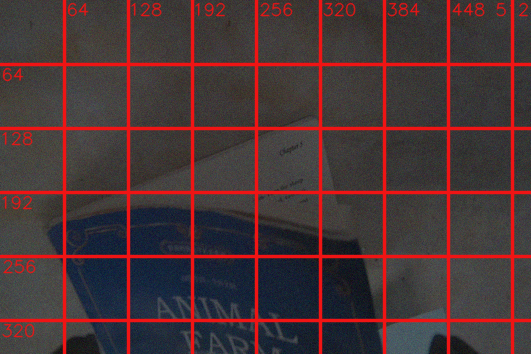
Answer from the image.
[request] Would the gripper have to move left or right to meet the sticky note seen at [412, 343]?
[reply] Right.
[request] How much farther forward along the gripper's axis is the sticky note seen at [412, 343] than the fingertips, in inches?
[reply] 4.2 in.
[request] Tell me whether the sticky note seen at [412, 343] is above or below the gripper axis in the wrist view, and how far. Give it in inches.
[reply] Down by 6.4 in.
